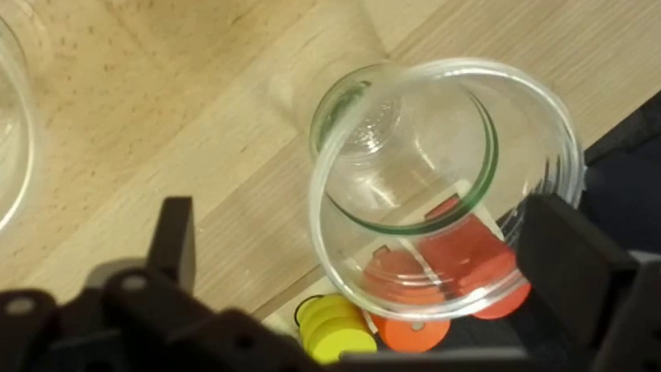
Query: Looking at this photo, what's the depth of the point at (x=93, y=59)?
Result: Approximately 26.2 centimeters.
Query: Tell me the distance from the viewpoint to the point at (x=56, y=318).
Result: That's 9.8 centimeters.
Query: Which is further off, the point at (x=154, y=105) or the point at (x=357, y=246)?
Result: The point at (x=357, y=246) sits farther back.
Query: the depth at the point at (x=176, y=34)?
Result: I'd say 26.7 centimeters.
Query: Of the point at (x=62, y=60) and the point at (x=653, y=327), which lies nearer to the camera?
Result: The point at (x=653, y=327) is closer to the camera.
